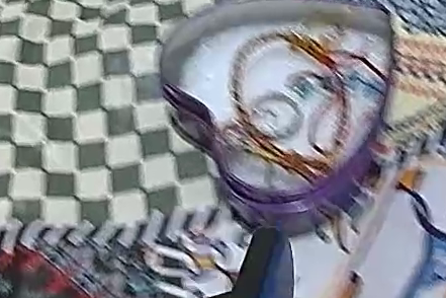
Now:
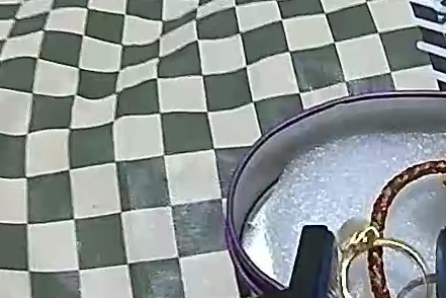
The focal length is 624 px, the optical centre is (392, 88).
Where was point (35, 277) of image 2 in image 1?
[48, 119]
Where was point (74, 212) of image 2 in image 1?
[74, 82]
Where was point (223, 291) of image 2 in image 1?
[159, 122]
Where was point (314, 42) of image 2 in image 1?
out of view
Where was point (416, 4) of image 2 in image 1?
out of view
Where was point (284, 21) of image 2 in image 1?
out of view
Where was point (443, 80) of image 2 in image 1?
out of view
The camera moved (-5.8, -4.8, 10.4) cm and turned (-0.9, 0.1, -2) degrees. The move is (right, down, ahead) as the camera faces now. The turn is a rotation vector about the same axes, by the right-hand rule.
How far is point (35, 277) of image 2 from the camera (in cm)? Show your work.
In image 1: (48, 119)
Lens distortion: too large to triangulate
Estimated depth ≈ 14.5 cm
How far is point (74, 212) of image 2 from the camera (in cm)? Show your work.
In image 1: (74, 82)
Lens distortion: too large to triangulate
Estimated depth ≈ 15.9 cm
